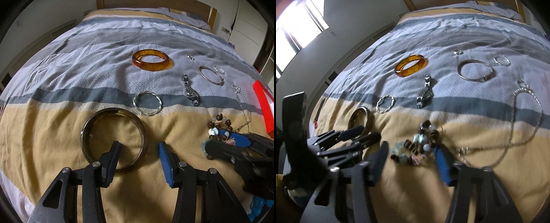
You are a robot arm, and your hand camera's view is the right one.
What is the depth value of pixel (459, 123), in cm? Roughly 11.3 cm.
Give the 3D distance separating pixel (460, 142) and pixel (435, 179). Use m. They're about 0.046 m apart.
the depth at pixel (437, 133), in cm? It's about 10.6 cm away.
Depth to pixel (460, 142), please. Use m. Approximately 0.100 m.
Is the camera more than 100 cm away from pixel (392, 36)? No
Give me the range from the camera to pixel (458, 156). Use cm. I'd estimate 9.2 cm.
